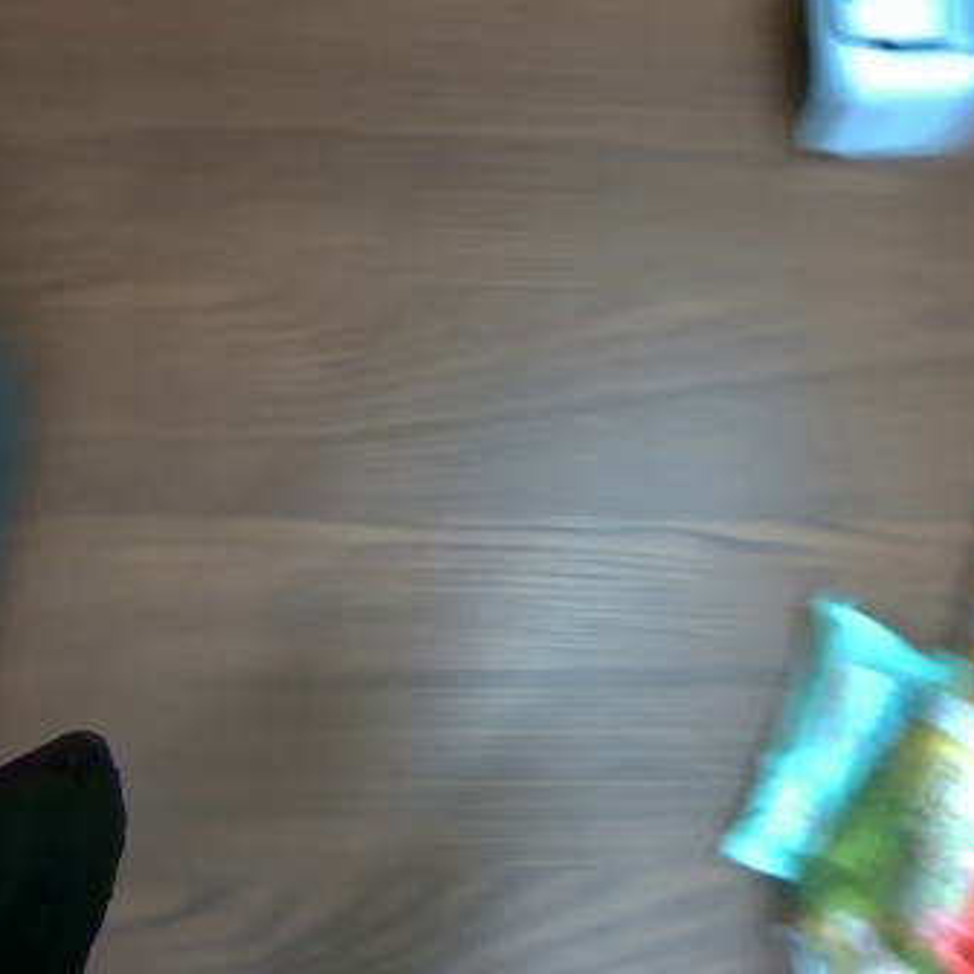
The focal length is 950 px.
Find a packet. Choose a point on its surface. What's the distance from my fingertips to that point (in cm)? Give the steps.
Where the fingertips would meet: pixel (591, 788), depth ≈ 9.5 cm
Packet: pixel (865, 679), depth ≈ 43.6 cm
Ahead = object depth - fingertip depth = 43.6 - 9.5 = 34.1 cm
Right of the fingertips ≈ 12.4 cm
Down from the fingertips ≈ 7.1 cm
Straight-line distance = sqrt(ahead^2 + right^2 + down^2) = sqrt(34.1^2 + 12.4^2 + 7.1^2) = 37.0 cm
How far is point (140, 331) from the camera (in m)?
0.459
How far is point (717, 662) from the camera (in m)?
0.460
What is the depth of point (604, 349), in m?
0.493
